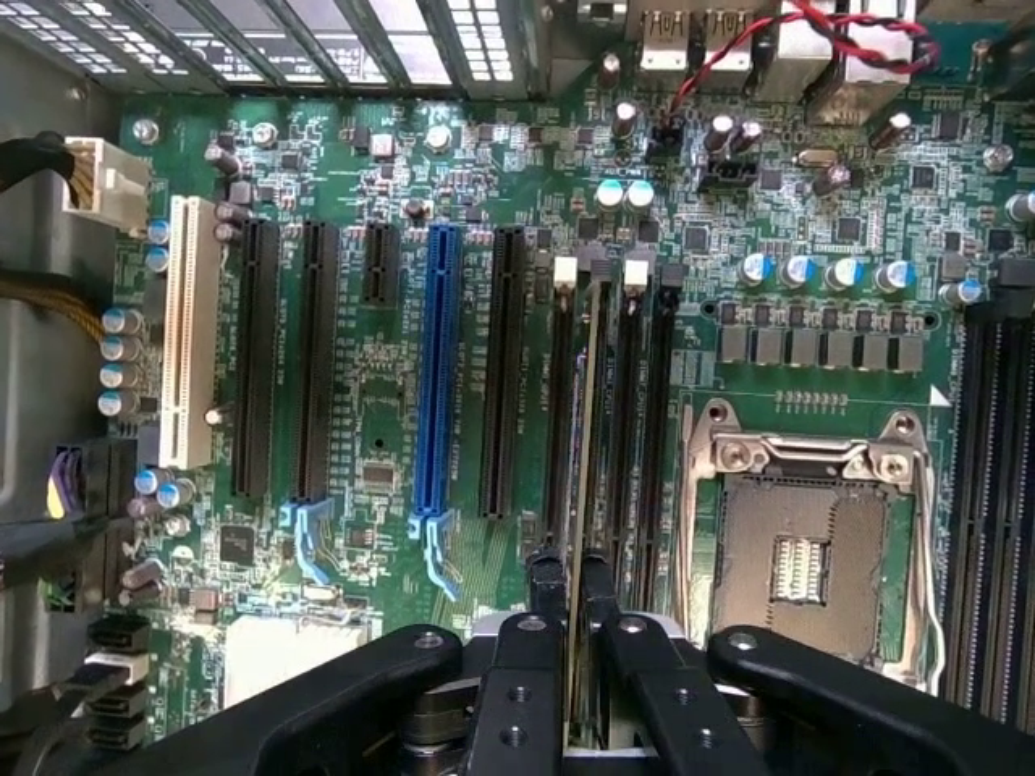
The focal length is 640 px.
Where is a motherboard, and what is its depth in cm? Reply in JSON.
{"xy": [447, 340], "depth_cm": 19.7}
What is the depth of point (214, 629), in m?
0.216
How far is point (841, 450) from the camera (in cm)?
19.4
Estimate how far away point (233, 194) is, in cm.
20.9
